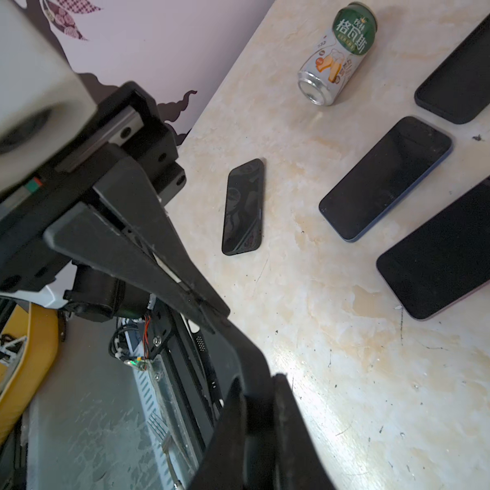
[INFO] the dark phone at (241,239) longest visible dimension: 14.9 centimetres.
[INFO] Euclidean the drink can at (342,48)–the dark phone at (241,239): 28.0 centimetres.
